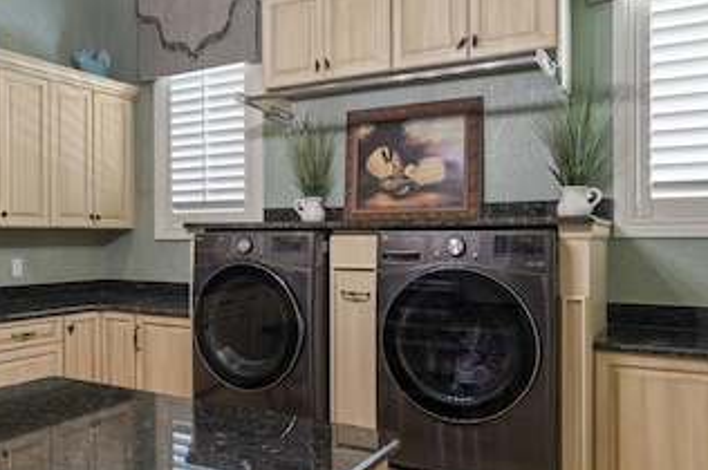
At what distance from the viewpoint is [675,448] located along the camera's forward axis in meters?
2.63

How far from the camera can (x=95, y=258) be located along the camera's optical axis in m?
4.48

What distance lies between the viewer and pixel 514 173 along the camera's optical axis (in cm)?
341

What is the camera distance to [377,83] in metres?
3.47

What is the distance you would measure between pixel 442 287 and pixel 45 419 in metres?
1.59

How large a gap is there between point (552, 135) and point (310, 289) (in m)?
1.30

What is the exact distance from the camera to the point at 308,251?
10.0ft

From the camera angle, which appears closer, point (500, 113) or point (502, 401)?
point (502, 401)

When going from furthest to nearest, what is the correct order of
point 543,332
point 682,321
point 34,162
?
point 34,162 > point 682,321 > point 543,332

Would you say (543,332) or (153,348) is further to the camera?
(153,348)

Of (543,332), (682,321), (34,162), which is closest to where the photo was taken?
(543,332)

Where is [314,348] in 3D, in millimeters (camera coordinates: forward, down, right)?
(3029, 500, -184)

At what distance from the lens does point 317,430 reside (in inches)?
69.0

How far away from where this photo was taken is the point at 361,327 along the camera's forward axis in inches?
116

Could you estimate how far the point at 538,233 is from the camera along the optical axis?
2.63 m

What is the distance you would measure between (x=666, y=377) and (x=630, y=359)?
13 cm

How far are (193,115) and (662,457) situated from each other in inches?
121

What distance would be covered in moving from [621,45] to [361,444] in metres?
2.33

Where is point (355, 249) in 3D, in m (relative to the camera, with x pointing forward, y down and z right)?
(2.98, 0.06, -0.01)

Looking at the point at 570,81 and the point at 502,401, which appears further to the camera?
the point at 570,81

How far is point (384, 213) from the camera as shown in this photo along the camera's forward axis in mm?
3589

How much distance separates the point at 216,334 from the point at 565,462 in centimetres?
161

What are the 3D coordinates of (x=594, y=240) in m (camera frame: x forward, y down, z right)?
(2.73, 0.03, 0.88)
